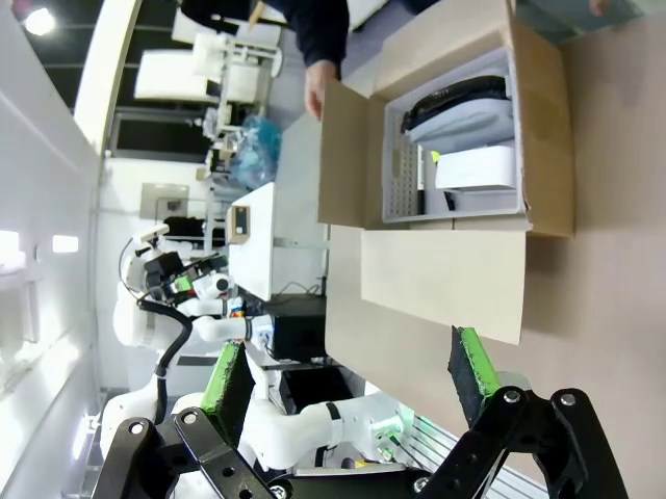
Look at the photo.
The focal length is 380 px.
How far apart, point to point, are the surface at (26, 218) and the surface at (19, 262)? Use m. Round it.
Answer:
0.3 m
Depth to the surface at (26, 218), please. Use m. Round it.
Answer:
2.1 m
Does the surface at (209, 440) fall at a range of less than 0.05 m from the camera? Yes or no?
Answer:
no
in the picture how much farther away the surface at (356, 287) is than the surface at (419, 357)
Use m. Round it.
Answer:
0.2 m
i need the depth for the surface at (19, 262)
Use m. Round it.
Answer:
2.0 m
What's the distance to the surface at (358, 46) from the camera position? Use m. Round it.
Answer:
2.6 m
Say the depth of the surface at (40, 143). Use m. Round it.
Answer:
2.2 m
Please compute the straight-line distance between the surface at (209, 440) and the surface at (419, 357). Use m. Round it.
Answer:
0.6 m
